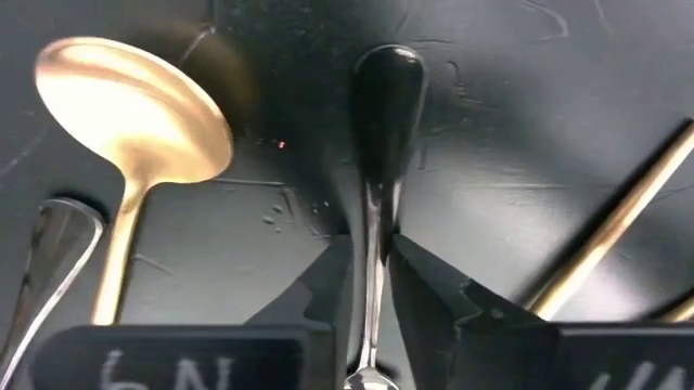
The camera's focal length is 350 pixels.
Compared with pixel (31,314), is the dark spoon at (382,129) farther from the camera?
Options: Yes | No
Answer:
No
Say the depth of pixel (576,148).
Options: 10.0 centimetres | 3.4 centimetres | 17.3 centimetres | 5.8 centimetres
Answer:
10.0 centimetres
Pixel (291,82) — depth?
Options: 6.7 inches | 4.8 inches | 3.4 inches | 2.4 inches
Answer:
3.4 inches
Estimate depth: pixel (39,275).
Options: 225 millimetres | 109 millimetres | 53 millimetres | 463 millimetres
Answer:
109 millimetres
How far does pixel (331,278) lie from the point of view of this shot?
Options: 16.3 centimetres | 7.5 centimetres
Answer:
7.5 centimetres
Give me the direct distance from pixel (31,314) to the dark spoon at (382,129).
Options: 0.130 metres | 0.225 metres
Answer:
0.130 metres
